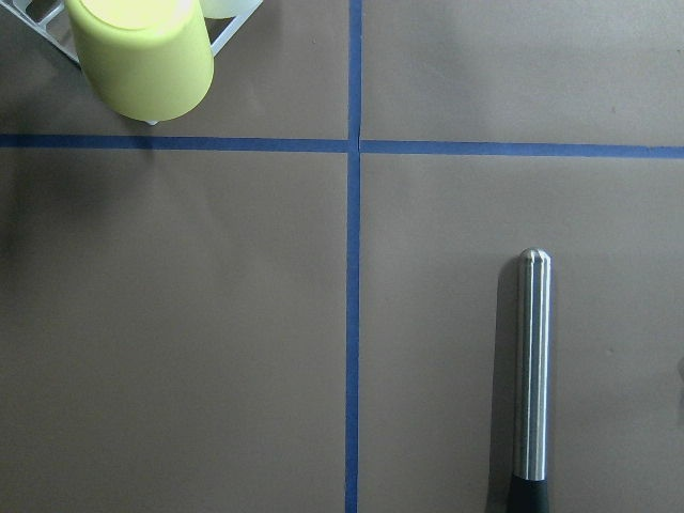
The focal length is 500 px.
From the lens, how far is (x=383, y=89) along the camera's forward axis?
0.38 meters

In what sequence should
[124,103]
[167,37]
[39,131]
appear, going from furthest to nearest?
[39,131] > [124,103] > [167,37]

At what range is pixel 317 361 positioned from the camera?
38.2cm

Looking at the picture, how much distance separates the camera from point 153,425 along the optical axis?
0.38 meters

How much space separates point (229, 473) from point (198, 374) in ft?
0.26

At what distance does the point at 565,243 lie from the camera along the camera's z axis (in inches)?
15.37

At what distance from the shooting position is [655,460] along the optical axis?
1.301ft

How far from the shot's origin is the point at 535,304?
1.226ft

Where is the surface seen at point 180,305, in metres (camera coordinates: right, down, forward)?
(-0.123, 0.035, 0.376)

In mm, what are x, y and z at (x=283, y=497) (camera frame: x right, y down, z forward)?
(-45, 183, 382)

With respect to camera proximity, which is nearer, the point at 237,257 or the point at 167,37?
the point at 167,37

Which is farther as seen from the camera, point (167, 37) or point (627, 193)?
point (627, 193)

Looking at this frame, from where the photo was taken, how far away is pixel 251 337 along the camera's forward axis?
379 millimetres

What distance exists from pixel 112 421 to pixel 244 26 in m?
0.32

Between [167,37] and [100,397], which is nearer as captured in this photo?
[167,37]

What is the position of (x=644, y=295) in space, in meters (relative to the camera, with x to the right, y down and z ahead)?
(0.240, 0.029, 0.394)

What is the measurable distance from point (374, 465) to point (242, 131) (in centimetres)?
27.6

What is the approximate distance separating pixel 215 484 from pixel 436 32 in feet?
1.27

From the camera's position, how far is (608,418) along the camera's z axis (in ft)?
1.29

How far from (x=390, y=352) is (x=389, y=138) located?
0.541ft

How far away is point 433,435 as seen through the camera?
1.270 ft

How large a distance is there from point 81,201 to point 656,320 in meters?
0.46

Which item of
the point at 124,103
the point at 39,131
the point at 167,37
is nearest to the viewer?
the point at 167,37
